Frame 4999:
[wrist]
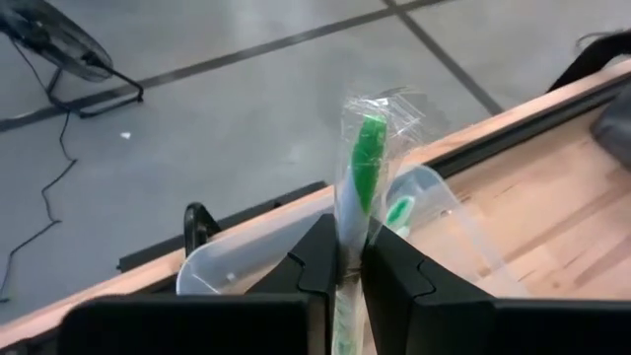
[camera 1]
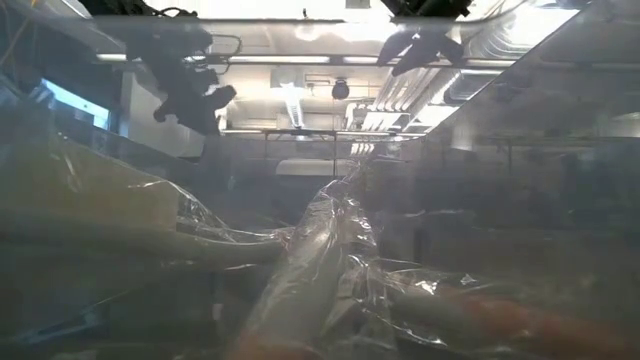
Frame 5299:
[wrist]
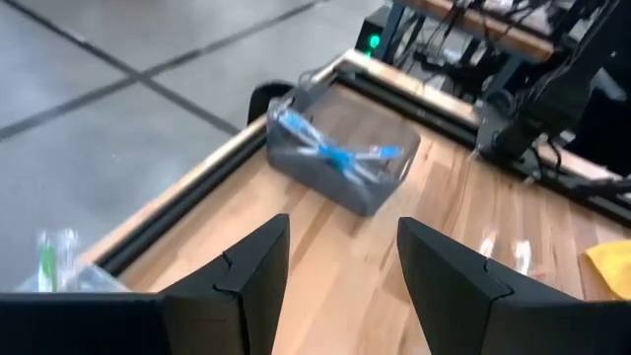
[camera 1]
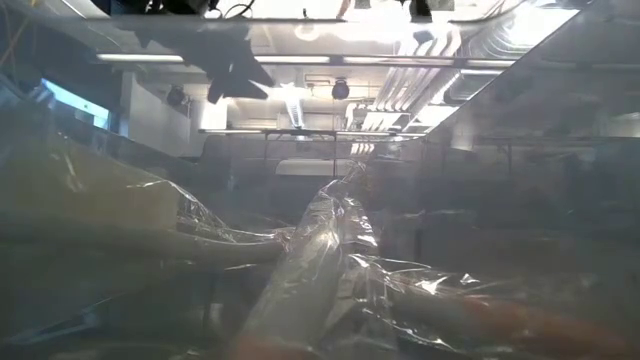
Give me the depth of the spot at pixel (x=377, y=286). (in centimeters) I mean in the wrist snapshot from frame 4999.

8 cm

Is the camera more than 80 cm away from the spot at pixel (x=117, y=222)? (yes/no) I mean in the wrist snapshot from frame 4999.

Yes

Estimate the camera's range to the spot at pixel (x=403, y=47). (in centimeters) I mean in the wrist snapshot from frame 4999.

175 cm

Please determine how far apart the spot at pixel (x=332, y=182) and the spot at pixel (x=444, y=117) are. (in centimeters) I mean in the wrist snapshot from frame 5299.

36 cm

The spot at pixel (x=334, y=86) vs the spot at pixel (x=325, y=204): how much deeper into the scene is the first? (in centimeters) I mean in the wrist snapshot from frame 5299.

22 cm

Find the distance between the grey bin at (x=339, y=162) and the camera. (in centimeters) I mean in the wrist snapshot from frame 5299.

45 cm

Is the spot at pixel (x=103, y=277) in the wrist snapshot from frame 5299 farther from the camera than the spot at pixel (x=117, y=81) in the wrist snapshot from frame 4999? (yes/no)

No

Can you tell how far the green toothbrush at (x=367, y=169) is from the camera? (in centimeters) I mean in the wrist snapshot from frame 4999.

7 cm

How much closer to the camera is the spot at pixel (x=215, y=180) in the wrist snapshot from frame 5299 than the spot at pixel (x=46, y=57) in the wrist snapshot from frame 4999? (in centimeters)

87 cm

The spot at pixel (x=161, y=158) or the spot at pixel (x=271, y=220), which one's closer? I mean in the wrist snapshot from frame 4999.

The spot at pixel (x=271, y=220)

